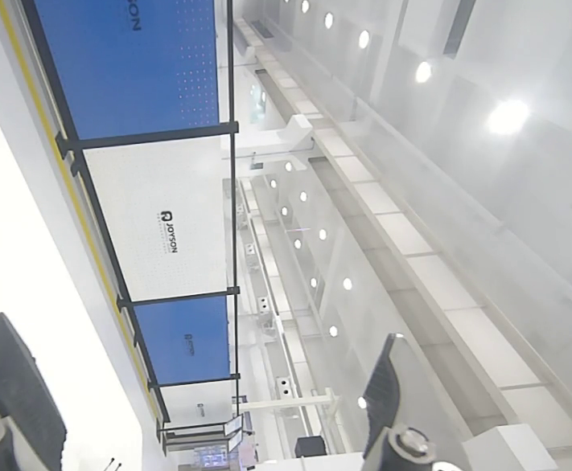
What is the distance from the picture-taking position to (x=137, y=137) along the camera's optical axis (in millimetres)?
2174

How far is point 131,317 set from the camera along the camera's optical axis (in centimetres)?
259.6

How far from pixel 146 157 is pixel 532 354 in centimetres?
320.7

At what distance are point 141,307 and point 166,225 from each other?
737 mm

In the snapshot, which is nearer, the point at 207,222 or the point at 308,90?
the point at 207,222

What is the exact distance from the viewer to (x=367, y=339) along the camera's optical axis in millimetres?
4901

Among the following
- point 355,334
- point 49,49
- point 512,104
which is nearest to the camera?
point 49,49

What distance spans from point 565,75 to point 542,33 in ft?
1.229

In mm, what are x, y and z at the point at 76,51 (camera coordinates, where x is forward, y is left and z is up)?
(1967, 1107, 975)

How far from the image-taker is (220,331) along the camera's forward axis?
9.448 ft

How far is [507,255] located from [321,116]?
3496mm

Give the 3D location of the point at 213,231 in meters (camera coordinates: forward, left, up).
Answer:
(2.405, 0.466, 0.027)

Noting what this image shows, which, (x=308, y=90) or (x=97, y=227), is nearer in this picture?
(x=97, y=227)

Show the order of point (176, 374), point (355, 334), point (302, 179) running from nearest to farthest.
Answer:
point (176, 374)
point (355, 334)
point (302, 179)

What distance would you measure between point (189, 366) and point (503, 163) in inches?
119.43

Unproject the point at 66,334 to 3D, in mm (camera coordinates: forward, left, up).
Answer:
(469, 319, -139)

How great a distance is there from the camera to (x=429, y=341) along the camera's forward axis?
3973mm

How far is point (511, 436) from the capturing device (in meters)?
2.635

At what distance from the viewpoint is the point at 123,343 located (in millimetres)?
2588

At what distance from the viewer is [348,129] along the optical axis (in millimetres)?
5638

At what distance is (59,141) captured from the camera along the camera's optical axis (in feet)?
6.573

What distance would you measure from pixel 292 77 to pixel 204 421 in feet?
19.045

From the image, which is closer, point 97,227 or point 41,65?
point 41,65
